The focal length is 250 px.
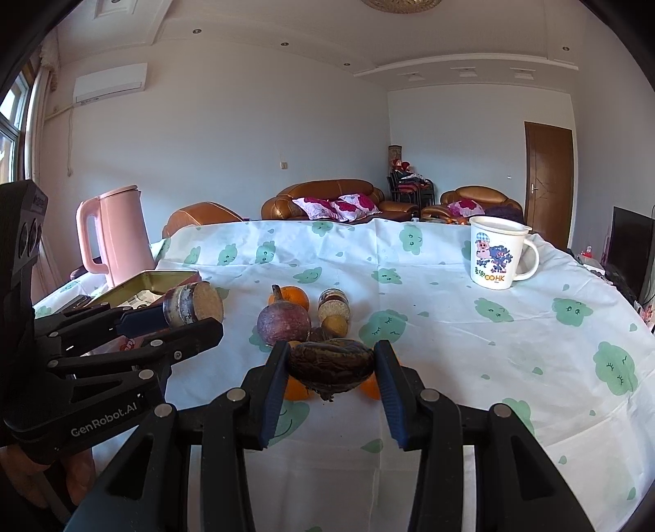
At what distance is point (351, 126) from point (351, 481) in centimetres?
430.0

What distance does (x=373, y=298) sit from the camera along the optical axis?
1.028ft

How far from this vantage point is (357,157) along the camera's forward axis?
372.5cm

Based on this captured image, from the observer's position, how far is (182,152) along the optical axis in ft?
6.497

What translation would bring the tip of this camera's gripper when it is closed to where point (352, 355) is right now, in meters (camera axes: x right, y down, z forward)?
(0.008, -0.005, -0.023)

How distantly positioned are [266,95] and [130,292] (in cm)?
315.8

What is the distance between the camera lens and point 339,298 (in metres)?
0.265

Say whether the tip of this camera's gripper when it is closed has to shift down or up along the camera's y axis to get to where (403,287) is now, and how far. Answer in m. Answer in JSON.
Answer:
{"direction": "up", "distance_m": 0.029}

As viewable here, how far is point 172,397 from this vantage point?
0.553ft

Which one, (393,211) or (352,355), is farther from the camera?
(393,211)

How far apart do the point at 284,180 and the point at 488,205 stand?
2.938 m

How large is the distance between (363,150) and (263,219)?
2236mm

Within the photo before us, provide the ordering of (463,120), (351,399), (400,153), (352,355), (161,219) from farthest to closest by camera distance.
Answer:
1. (400,153)
2. (463,120)
3. (161,219)
4. (351,399)
5. (352,355)

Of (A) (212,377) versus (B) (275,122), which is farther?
(B) (275,122)

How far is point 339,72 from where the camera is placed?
3.010m

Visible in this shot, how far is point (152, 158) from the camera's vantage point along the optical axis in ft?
5.799

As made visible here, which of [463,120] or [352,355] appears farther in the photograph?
[463,120]

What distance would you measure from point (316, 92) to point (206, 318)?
3.886 meters

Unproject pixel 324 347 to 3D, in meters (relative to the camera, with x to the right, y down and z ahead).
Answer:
(-0.003, 0.029, 0.109)

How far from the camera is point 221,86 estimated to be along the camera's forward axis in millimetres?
1989

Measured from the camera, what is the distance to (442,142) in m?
3.589

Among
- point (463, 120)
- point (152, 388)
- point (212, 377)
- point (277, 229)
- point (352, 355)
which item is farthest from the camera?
point (463, 120)

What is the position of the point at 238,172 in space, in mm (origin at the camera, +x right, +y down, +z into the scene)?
(-1029, -1224, 2488)

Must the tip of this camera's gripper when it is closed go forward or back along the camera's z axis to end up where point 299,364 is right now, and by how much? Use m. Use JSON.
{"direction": "back", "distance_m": 0.024}

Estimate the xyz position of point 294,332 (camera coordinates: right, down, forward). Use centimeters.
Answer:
(-3.2, 4.4, 21.6)

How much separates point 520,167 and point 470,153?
2.951 feet

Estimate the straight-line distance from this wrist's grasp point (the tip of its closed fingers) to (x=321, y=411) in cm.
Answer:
6.8
